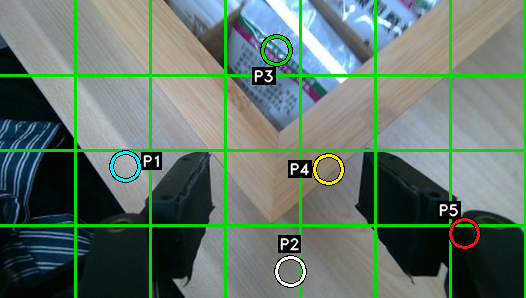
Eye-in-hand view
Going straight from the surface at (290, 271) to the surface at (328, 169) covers 10.5 centimetres.
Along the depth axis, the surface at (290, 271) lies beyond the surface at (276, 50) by 4.9 centimetres.
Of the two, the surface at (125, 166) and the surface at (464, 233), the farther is the surface at (125, 166).
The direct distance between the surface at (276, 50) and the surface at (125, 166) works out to 13.3 centimetres.
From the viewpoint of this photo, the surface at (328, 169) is 9.6 centimetres away.
